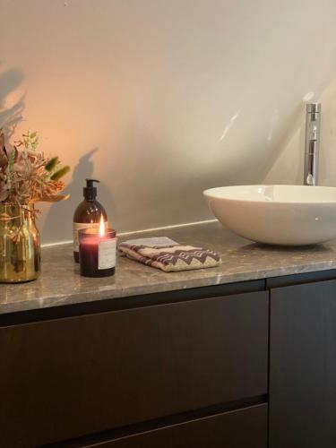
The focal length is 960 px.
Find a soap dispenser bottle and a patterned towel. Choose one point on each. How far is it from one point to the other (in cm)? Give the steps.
Soap dispenser bottle: pixel (87, 214), depth ≈ 206.8 cm
Patterned towel: pixel (170, 256), depth ≈ 202.4 cm
Gap in the image plane ≈ 20.1 cm
Depth gap = 206.8 - 202.4 = 4.4 cm
Distance = √(gap in the image plane² + depth gap²) = √(20.1² + 4.4²) = 20.6 cm
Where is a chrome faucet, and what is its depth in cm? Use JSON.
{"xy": [312, 143], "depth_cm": 251.3}
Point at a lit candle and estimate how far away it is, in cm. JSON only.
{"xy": [97, 251], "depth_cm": 193.6}
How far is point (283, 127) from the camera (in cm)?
260.5
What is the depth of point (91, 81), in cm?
207.0
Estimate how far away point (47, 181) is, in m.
1.893
